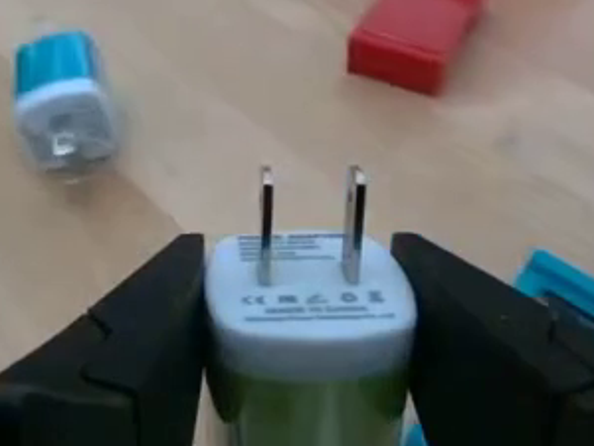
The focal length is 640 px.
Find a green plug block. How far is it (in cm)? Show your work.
Position in the image: (305, 326)
Opposite edges: (210, 334), (414, 334)
Span in the image = 414 - 210 = 204 px
Actual span: about 2.7 cm
Distance = focal length * actual span / span in the image = 640 * 2.7 / 204 = 8.5 cm
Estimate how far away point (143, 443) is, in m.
0.062
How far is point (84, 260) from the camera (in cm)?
18.8
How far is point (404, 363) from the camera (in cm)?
8.7
